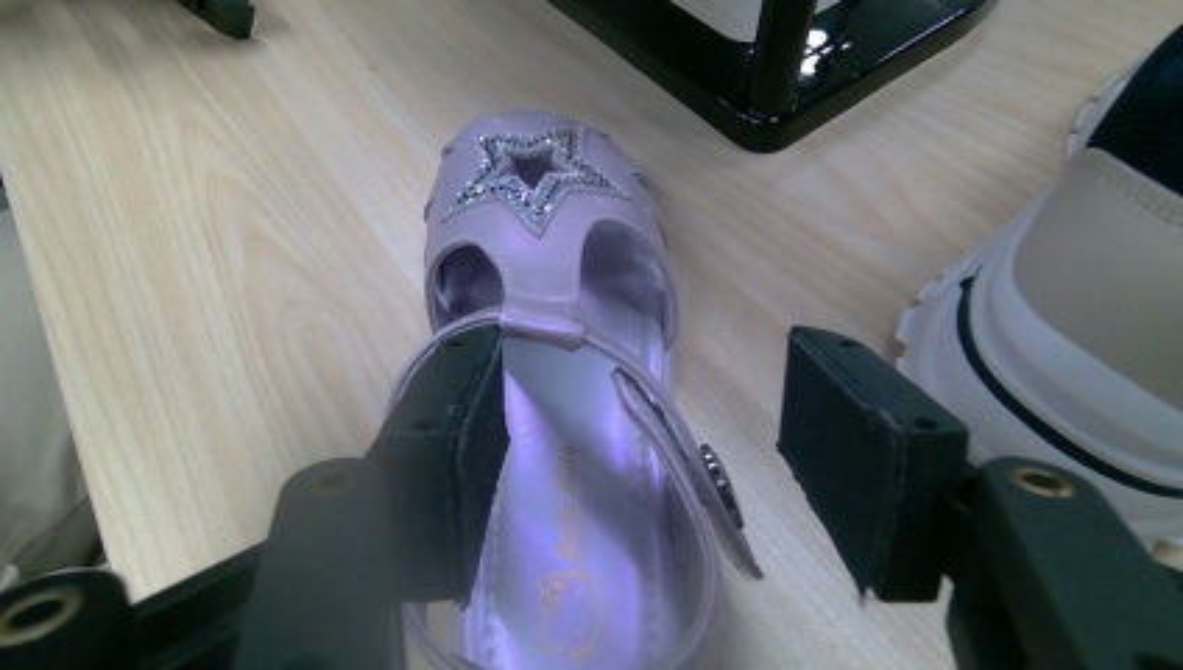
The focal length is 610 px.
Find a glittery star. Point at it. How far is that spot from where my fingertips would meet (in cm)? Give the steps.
Where the fingertips would meet: at (638, 369), depth ≈ 11.2 cm
Glittery star: at (531, 174), depth ≈ 15.9 cm
Forward = object depth - fingertip depth = 15.9 - 11.2 = 4.7 cm
Right of the fingertips ≈ -2.4 cm
Down from the fingertips ≈ -4.8 cm
Distance = √(forward² + right² + down²) = √(4.7² + (-2.4)² + (-4.8)²) = 7.1 cm
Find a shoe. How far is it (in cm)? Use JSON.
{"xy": [1042, 333], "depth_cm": 12.8}
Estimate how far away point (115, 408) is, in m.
0.19
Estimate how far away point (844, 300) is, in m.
0.18
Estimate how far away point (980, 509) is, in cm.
6.6
